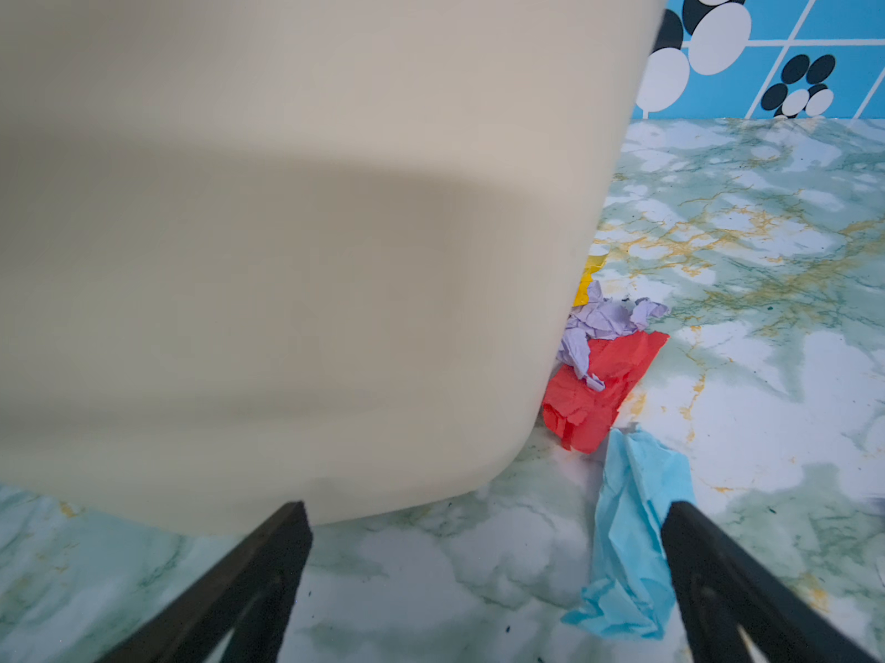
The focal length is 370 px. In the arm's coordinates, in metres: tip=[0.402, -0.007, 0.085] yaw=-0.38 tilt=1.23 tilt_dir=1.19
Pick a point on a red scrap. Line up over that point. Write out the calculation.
Red scrap: pixel (580, 410)
Going straight down, the gripper lands at: (482, 582)
Error right in the image: about 0.048 m
Error up in the image: about 0.061 m
Image right, in the arm's axes = (cos(yaw), sin(yaw)) = (cos(-0.38), sin(-0.38)) = (0.929, -0.371)
Image up, in the arm's axes = (-sin(yaw), cos(yaw)) = (0.371, 0.929)
Move = error right * image right + error up * image up = 0.048 * (0.929, -0.371) + 0.061 * (0.371, 0.929) = (0.067, 0.039) m
Target = tip + move = (0.402, -0.007) + (0.067, 0.039) = (0.469, 0.032) m
Distance to move = sqrt(0.067^2 + 0.039^2) = 0.078 m
Already lined up (within 0.02 m)? 0.078 >= 0.02, so no
